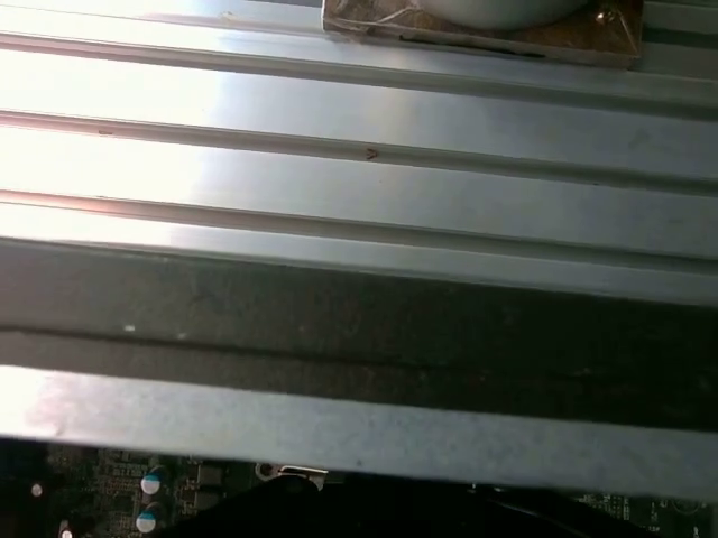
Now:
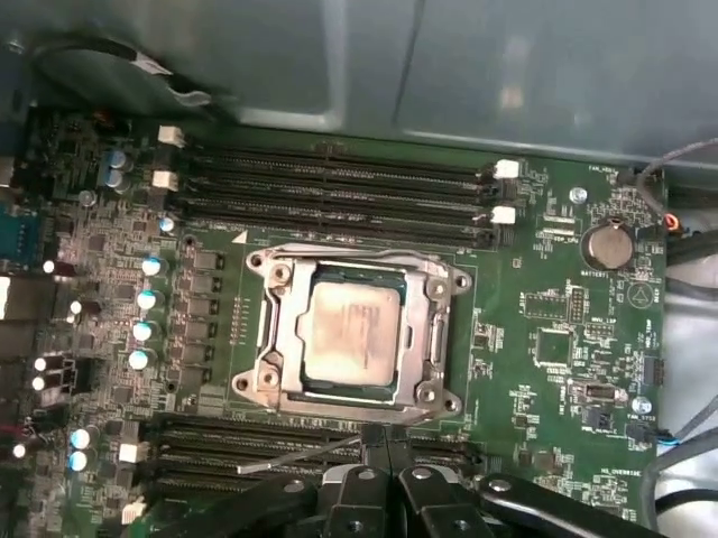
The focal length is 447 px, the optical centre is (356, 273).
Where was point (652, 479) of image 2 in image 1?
out of view
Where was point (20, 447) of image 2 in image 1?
out of view
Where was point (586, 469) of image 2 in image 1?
out of view
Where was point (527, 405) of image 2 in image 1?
out of view
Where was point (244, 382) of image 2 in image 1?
out of view
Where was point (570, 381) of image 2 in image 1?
out of view
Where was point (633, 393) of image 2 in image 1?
out of view
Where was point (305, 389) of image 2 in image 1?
out of view
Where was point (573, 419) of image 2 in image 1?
out of view
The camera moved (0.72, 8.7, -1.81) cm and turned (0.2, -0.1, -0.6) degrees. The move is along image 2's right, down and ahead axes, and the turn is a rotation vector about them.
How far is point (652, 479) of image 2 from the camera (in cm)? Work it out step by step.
Same point in image 1: out of view, so can't triangulate
Depth by eye ≈ 18.7 cm
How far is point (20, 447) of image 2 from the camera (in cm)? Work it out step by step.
Same point in image 1: out of view, so can't triangulate
Depth by eye ≈ 18.4 cm
